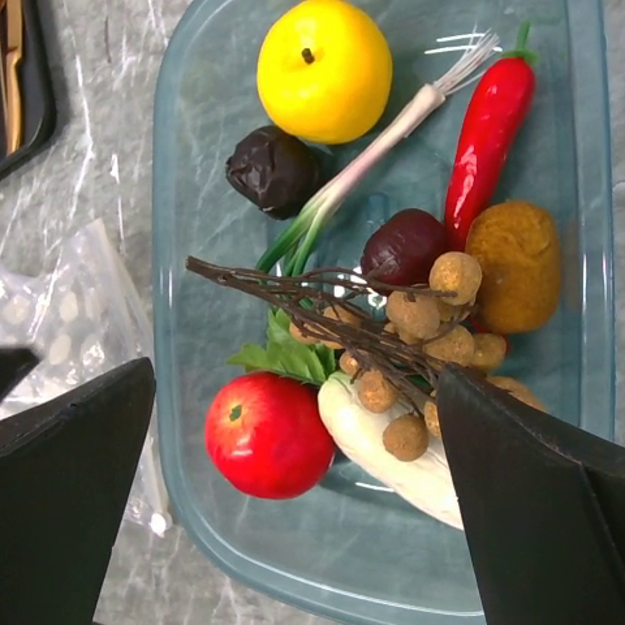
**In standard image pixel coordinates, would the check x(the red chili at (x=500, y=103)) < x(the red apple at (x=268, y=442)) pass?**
No.

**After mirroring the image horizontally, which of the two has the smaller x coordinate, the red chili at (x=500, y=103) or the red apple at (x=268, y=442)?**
The red chili.

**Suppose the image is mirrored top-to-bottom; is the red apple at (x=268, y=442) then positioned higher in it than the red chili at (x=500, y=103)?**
Yes.

